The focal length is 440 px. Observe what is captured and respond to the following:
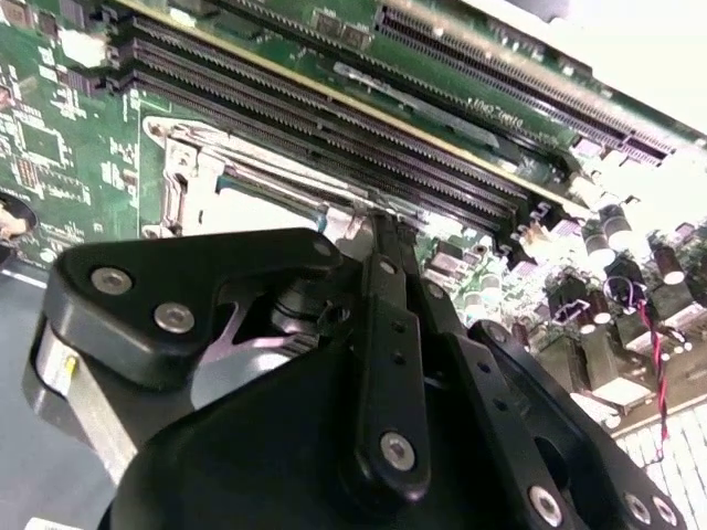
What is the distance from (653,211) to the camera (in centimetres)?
14.4

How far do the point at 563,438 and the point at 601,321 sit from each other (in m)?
0.09

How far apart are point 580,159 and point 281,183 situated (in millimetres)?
99

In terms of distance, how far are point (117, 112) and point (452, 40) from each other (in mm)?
115

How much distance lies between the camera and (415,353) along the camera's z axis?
0.09 m

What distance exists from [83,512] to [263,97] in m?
0.18

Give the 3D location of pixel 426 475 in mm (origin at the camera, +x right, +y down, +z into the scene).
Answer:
(10, 30, 61)

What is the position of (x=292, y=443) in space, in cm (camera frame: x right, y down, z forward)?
(-0.9, 2.6, 6.4)

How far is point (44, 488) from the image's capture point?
0.18 meters

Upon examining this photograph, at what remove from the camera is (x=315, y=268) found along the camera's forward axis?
10.7 cm

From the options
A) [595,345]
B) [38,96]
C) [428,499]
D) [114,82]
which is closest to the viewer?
[428,499]

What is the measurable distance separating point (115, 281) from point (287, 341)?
4.4cm

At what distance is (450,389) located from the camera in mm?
90

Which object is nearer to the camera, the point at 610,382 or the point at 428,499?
the point at 428,499

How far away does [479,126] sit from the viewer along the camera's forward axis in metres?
0.13

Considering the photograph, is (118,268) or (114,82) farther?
(114,82)

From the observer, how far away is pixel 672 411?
159 millimetres

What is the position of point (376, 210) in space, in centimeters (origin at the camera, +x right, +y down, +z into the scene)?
(0.9, -1.9, 15.8)

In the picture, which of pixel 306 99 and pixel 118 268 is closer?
pixel 118 268

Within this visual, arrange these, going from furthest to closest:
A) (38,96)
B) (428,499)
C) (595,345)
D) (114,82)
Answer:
(595,345), (38,96), (114,82), (428,499)

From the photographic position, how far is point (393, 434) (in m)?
0.06

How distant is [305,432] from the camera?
0.219 ft

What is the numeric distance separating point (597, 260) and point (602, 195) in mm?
22
